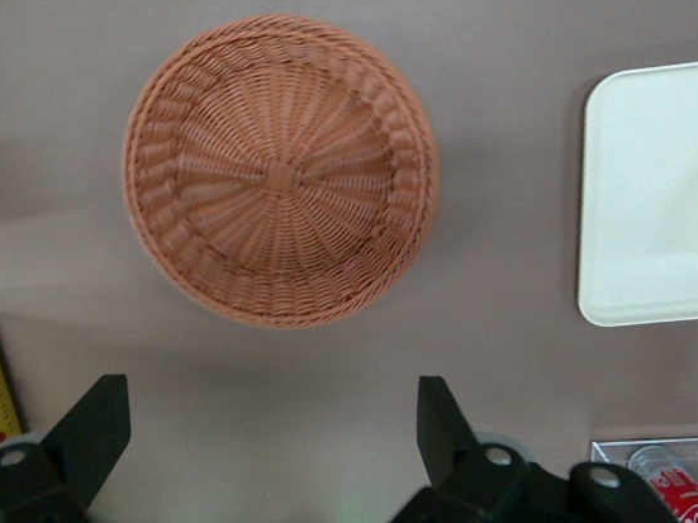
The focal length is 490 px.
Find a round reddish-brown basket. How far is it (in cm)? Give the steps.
Position in the image: (280, 158)
Edge pixels: (168, 59), (392, 283)
Span in the image = √((392 − 168)² + (283 − 59)²) = 317 px
Actual span ≈ 28.7 cm
Depth = focal length × actual span ÷ span in the image = 490 × 28.7 ÷ 317 = 44.4 cm
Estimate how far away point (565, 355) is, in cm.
55.0
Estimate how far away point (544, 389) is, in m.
0.565
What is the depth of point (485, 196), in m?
0.501
